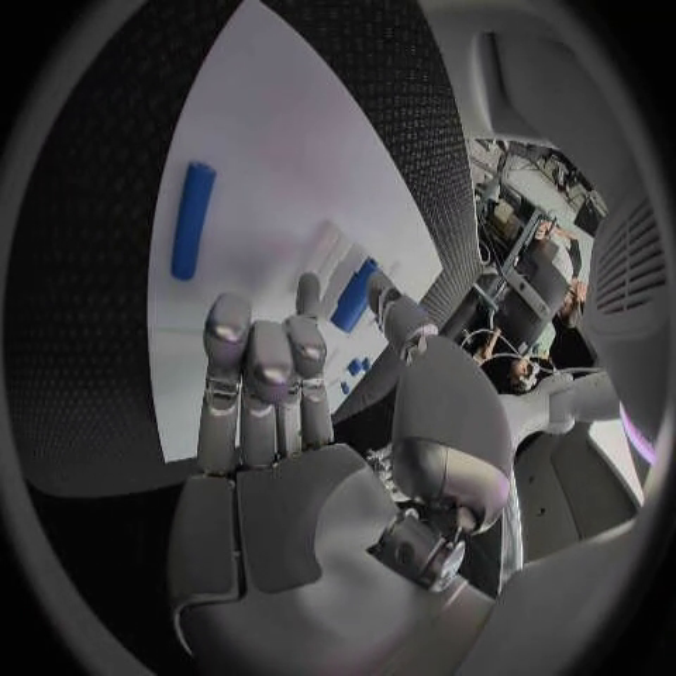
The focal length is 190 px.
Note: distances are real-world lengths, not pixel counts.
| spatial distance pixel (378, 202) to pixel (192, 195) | 140 mm. |
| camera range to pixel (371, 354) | 356 mm. |
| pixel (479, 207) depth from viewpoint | 913 mm. |
